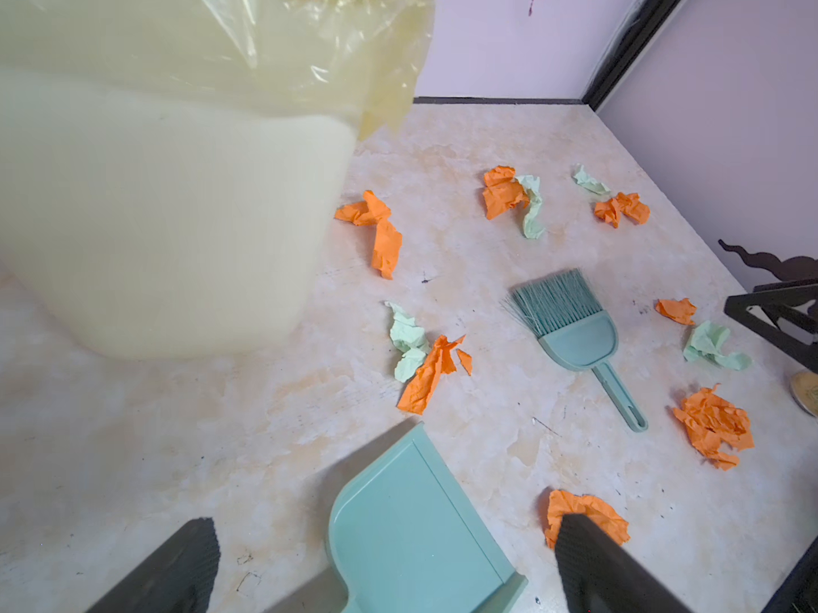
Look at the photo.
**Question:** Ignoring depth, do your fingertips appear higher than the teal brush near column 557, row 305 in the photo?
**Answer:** No

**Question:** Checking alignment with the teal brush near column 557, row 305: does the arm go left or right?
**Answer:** Right

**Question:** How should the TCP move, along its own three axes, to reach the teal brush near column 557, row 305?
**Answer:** 22.1 cm to the right; 10.7 cm down; 37.0 cm forward

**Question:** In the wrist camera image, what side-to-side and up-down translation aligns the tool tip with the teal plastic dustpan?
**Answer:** 4.0 cm to the right; 21.4 cm down

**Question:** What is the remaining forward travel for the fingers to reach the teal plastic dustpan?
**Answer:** 11.9 cm

